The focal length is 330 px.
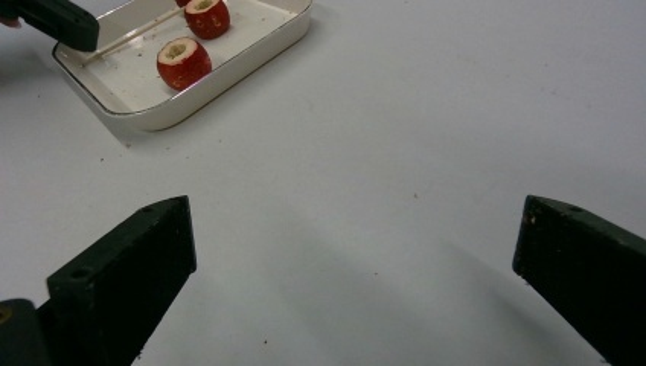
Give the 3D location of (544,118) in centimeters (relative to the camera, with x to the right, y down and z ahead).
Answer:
(9.9, -2.9, 14.6)

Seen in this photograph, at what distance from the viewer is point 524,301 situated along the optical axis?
10.4 centimetres

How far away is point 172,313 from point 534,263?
4.60 inches

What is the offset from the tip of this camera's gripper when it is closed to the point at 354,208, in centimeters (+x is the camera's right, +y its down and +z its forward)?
(0.4, 0.2, 2.2)

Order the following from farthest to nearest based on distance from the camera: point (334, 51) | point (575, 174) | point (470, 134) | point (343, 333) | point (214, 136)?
point (334, 51) > point (214, 136) > point (470, 134) > point (575, 174) > point (343, 333)

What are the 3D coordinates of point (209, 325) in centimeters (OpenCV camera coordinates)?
(-3.9, 5.0, 11.5)

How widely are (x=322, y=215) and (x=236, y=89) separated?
0.349 feet

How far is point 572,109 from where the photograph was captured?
147mm

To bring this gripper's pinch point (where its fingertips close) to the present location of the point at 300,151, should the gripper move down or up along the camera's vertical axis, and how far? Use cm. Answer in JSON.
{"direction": "up", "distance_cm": 2.4}

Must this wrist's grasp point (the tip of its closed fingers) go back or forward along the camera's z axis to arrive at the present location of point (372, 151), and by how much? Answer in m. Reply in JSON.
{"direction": "forward", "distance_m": 0.038}

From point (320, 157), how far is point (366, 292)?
0.066 metres

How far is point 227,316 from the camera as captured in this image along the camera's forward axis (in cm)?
11.6

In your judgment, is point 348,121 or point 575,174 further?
point 348,121

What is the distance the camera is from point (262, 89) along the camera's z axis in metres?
0.193

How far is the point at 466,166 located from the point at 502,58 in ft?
0.259

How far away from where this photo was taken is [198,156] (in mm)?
168

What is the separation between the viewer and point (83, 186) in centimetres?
16.9

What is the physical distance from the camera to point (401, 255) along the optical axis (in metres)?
0.119

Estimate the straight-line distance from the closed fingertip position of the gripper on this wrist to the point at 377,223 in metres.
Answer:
0.022

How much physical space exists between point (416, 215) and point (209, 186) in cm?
9.4

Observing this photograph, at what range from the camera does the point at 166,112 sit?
17.3 cm

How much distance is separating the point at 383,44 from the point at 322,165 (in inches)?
3.83

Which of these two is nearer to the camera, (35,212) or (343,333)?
(343,333)

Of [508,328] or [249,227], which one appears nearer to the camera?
[508,328]

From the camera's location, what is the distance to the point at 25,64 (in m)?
0.267

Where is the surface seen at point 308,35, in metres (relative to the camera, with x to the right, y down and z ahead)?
(-0.009, -0.099, 0.220)

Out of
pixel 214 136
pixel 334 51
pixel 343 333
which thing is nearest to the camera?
pixel 343 333
